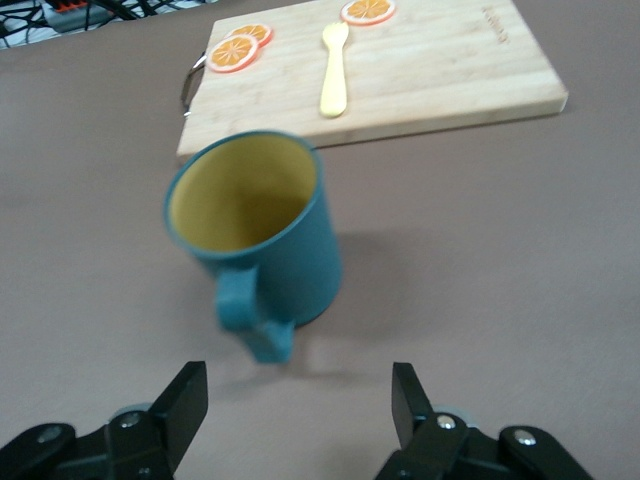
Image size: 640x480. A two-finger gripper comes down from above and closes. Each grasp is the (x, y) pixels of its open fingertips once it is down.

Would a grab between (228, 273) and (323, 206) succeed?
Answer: No

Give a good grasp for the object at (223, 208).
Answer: [[194, 274], [326, 180]]

